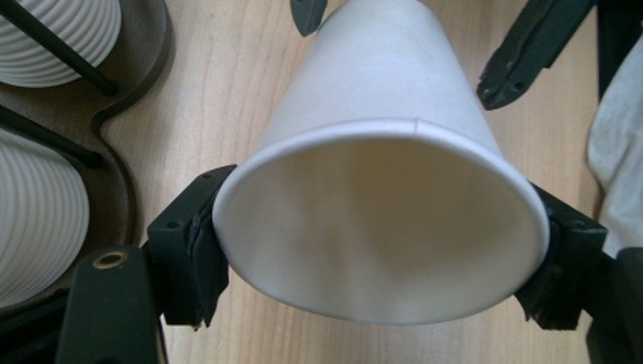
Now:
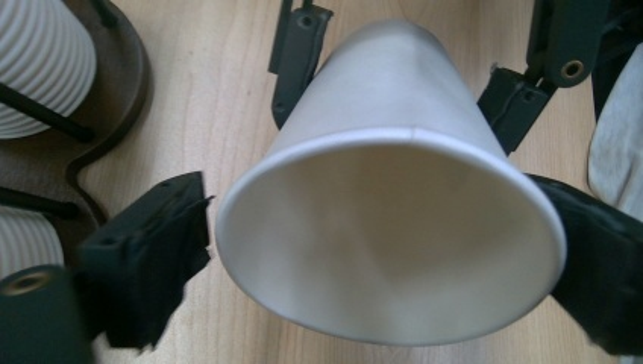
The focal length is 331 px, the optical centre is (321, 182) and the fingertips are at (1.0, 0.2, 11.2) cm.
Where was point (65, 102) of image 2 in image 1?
[95, 51]
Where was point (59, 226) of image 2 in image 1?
[85, 174]
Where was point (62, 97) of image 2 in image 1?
[93, 46]
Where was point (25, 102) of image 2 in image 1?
[61, 47]
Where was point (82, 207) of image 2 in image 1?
[106, 157]
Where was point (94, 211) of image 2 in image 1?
[117, 162]
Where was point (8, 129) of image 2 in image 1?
[39, 77]
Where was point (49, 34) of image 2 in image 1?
out of view
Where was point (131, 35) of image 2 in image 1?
out of view
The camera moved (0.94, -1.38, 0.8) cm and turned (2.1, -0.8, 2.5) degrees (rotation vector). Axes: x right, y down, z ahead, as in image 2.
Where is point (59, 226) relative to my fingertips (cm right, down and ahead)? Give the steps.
Same point in image 1: (85, 174)
Lens distortion: small
Without the rotation = (85, 174) rotated by (-2.1, 0.8, -2.5) degrees = (92, 196)
Disparity in x = 92 − 59 = 33 px
Pixels from centre = 92 − 321 = -229 px
Depth = (focal length × move right − pixels from centre × move ahead) ÷ disparity = (331 × 0.94 − (-229) × 0.8) ÷ 33 = (311.14 − (-183.2)) ÷ 33 = 494.34 ÷ 33 = 15.0 cm
Right of the camera = (x − centre x) × depth ÷ focal length = (59 − 321) × 15.0 ÷ 331 = -11.9 cm
Down from the camera = (y − centre y) × depth ÷ focal length = (226 − 182) × 15.0 ÷ 331 = 2.0 cm
From the fingertips = (right, down, depth) − fingertips = (-11.9, 2.0, 15.0) − (1.0, 0.2, 11.2) = (-12.9, 1.8, 3.8) cm
Between the fingers? no
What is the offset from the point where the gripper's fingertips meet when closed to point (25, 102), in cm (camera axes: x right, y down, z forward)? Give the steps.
Same point in image 1: (61, 47)
Lens distortion: small
Without the rotation = (61, 47) rotated by (-2.1, 0.8, -2.5) degrees = (67, 73)
Disparity in x = 67 − 25 = 42 px
Pixels from centre = 67 − 321 = -254 px
Depth = (focal length × move right − pixels from centre × move ahead) ÷ disparity = (331 × 0.94 − (-254) × 0.8) ÷ 42 = (311.14 − (-203.2)) ÷ 42 = 514.34 ÷ 42 = 12.2 cm
Right of the camera ≈ -11.1 cm
Down from the camera ≈ -3.0 cm
From the fingertips = (right, down, depth) − fingertips = (-11.1, -3.0, 12.2) − (1.0, 0.2, 11.2) = (-12.1, -3.2, 1.0) cm
Between the fingers? no
